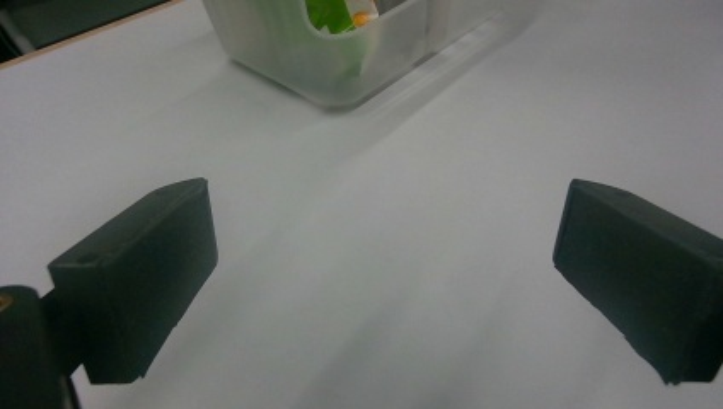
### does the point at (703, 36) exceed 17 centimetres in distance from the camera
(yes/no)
yes

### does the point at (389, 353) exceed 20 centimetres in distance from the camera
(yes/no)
no

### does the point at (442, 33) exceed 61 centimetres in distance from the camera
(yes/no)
no

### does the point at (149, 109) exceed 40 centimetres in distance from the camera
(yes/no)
no

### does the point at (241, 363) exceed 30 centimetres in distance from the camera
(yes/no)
no

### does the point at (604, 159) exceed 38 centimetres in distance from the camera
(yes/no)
no

